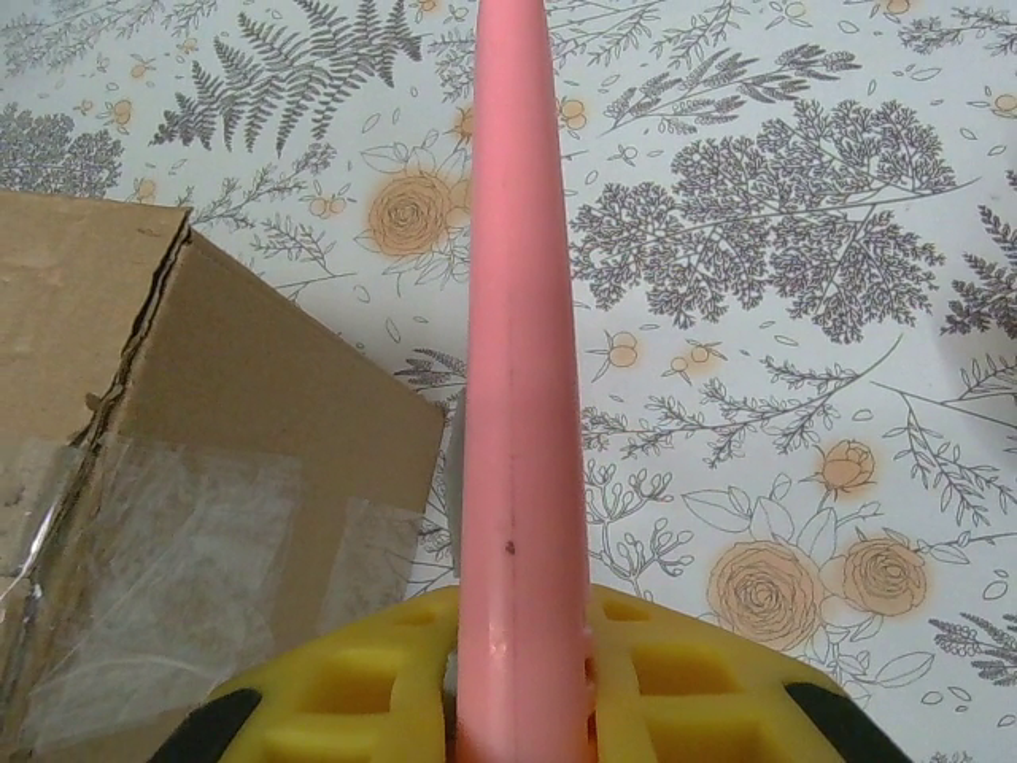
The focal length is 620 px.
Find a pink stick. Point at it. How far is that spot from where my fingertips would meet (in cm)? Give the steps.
Where the fingertips would meet: at (521, 617), depth ≈ 9.3 cm
Pink stick: at (525, 700), depth ≈ 6.0 cm
Forward = object depth - fingertip depth = 6.0 - 9.3 = -3.3 cm
Right of the fingertips ≈ 0.0 cm
Down from the fingertips ≈ -0.5 cm
Distance = √(forward² + right² + down²) = √((-3.3)² + 0.0² + (-0.5)²) = 3.3 cm
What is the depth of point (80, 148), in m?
0.347
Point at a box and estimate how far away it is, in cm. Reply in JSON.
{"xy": [167, 388], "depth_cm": 11.2}
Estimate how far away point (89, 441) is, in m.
0.101
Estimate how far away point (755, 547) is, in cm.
22.8
